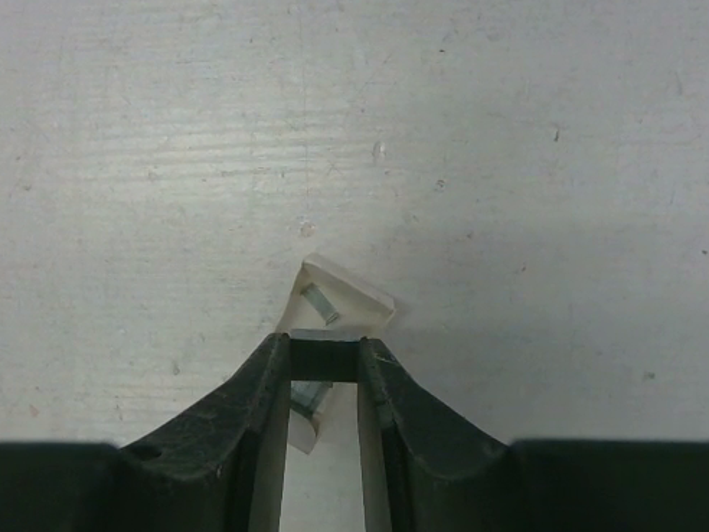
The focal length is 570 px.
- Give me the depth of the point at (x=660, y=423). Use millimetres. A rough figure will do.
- Roughly 180 mm.
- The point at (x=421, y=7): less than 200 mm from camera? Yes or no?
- Yes.
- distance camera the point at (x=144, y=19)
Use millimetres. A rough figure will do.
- Roughly 173 mm.
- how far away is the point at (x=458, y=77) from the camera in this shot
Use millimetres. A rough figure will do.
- Roughly 174 mm.
